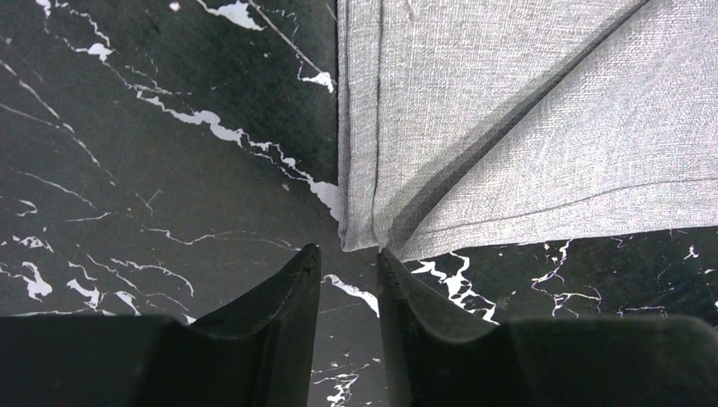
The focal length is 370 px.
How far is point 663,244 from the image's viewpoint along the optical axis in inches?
8.92

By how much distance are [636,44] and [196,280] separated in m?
0.210

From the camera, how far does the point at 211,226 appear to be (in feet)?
0.524

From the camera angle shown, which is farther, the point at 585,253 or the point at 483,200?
the point at 585,253

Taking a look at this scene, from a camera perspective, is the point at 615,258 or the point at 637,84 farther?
the point at 615,258

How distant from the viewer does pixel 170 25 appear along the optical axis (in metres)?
0.114

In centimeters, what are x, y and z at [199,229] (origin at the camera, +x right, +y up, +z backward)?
(-6.7, -1.0, -15.9)

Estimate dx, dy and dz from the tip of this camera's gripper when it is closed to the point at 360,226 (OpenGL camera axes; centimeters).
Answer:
(0.6, 0.9, -1.8)

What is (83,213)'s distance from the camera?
14.5cm

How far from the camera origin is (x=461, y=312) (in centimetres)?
8.2

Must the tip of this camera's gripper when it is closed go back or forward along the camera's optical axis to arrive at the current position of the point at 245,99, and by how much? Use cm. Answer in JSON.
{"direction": "back", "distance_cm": 1.8}

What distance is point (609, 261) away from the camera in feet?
0.744

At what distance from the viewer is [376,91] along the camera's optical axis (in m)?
0.137

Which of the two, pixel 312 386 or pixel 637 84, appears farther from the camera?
pixel 312 386

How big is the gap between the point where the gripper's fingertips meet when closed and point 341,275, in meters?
0.046

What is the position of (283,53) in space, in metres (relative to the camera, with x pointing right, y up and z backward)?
(-0.024, 0.052, -0.125)

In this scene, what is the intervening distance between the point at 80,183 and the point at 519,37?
0.173 metres

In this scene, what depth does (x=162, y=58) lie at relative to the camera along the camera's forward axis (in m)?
0.119

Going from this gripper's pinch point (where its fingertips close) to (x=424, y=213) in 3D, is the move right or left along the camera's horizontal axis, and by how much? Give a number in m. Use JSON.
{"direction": "right", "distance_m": 0.036}

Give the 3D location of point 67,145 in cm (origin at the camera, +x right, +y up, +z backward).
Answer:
(-10.2, 2.2, -12.9)

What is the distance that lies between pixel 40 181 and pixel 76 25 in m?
0.062

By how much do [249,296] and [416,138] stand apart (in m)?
0.092

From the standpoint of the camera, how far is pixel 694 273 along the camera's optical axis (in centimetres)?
25.3

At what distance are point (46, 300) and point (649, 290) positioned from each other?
0.363 metres

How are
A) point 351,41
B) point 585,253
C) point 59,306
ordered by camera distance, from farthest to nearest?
1. point 585,253
2. point 59,306
3. point 351,41

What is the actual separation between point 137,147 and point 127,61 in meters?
0.031

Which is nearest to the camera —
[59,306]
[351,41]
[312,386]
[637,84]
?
[351,41]
